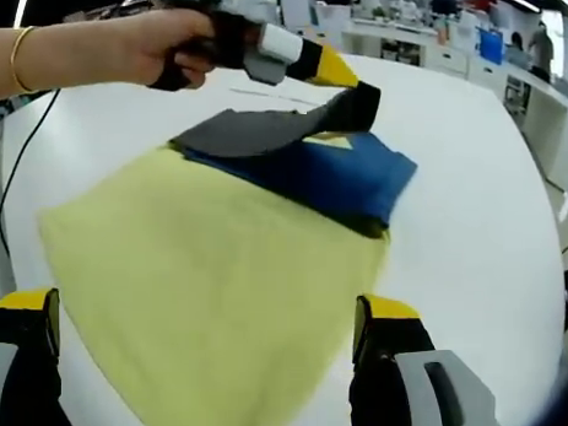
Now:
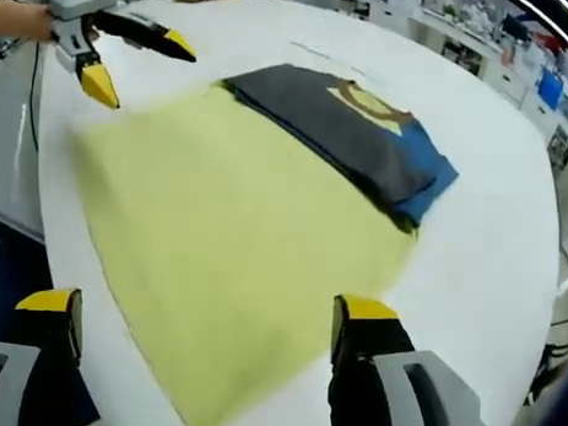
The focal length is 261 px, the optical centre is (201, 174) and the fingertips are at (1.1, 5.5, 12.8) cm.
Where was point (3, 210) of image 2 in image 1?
out of view
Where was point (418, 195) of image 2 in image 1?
[380, 199]
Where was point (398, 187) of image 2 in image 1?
[357, 197]
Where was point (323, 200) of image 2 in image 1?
[283, 232]
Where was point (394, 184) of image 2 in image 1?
[353, 196]
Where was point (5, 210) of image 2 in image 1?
out of view
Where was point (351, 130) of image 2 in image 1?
[300, 158]
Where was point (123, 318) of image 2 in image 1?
[111, 385]
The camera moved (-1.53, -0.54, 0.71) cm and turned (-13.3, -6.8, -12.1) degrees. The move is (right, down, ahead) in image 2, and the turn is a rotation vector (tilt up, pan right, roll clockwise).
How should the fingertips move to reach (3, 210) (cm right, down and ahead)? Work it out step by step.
Same point in image 1: out of view, so can't triangulate
Estimated depth: about 20.9 cm
Right of the camera: about -20.4 cm
Down from the camera: about 3.7 cm
Offset = (right, down, depth) - fingertips = (-20.4, 3.7, 20.9) - (1.1, 5.5, 12.8) = (-21.5, -1.8, 8.1) cm
Would the fingertips close on that exact spot? no
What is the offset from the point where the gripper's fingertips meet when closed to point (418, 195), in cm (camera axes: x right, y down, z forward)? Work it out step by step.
Same point in image 1: (380, 199)
Lens distortion: too large to triangulate
Estimated depth: about 19.6 cm
Right of the camera: about 22.0 cm
Down from the camera: about 2.2 cm
Offset = (right, down, depth) - fingertips = (22.0, 2.2, 19.6) - (1.1, 5.5, 12.8) = (20.9, -3.3, 6.8) cm
Would the fingertips close on that exact spot? no
